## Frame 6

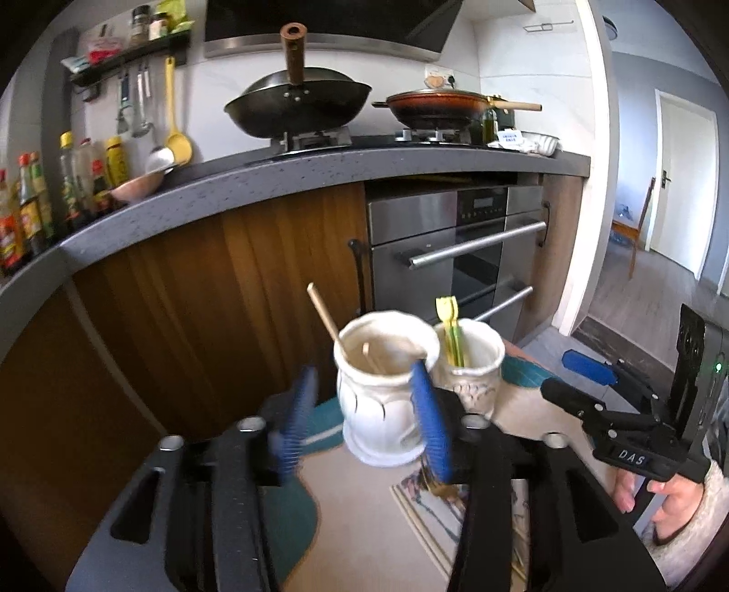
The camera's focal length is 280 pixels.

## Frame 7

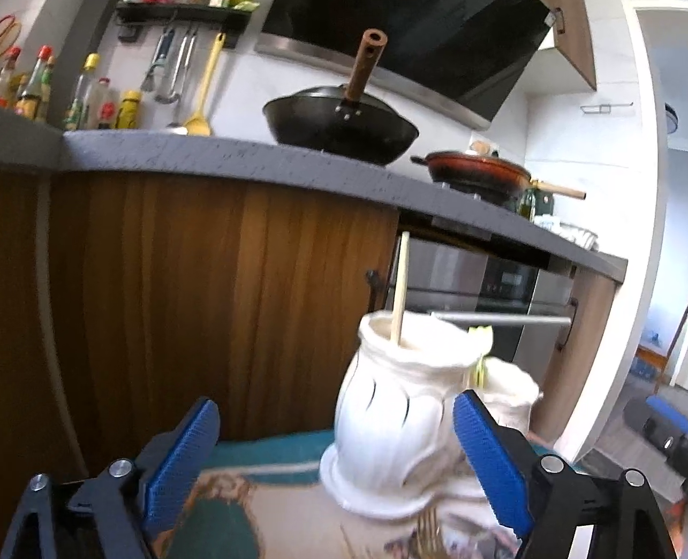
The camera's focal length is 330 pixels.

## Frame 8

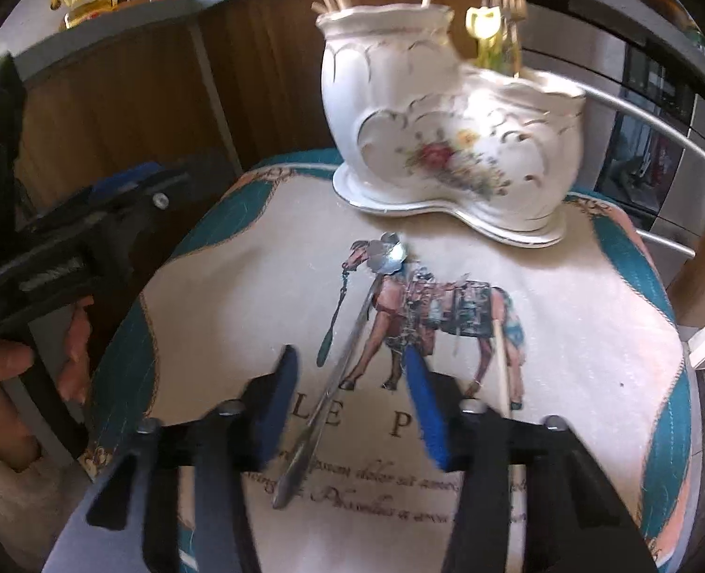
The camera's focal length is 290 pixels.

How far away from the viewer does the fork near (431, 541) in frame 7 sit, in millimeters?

189 mm.

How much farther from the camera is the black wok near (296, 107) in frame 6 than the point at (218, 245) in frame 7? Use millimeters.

82 mm.

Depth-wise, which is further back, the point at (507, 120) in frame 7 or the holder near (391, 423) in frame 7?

The point at (507, 120) in frame 7.

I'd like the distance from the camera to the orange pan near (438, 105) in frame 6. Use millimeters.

616 mm.

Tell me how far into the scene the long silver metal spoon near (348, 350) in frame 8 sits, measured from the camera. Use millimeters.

151 mm.

